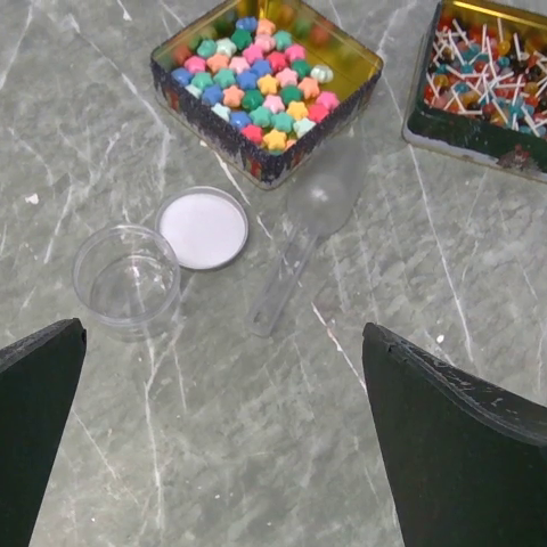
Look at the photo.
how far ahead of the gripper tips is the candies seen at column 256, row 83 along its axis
40.0 centimetres forward.

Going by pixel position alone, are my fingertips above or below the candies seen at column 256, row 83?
In the picture, the fingertips are below the candies seen at column 256, row 83.

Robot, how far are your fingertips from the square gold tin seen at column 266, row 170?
Around 32.8 centimetres to the square gold tin seen at column 266, row 170.

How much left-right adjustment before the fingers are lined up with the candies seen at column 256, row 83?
Probably 1.9 centimetres right.

